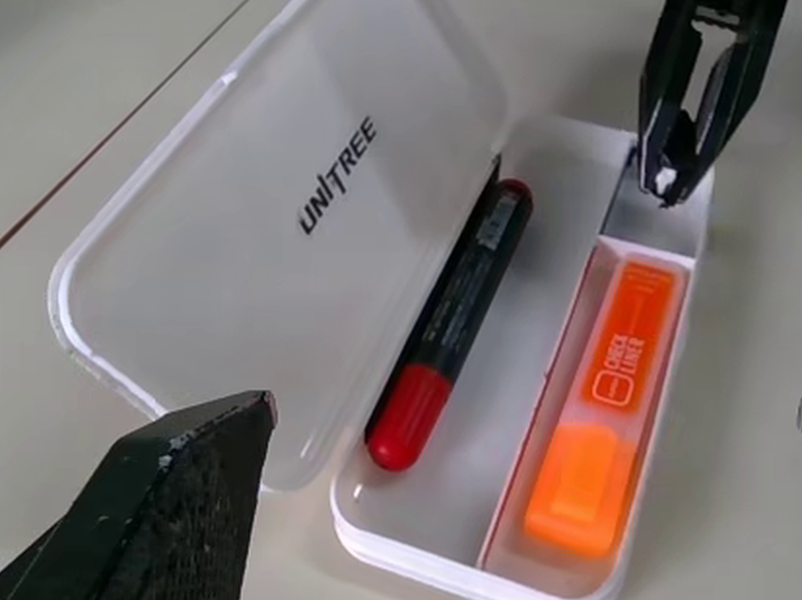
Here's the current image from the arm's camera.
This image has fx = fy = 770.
**0.3 in wide hole, the red marker pass or not
Return a boolean.**
false

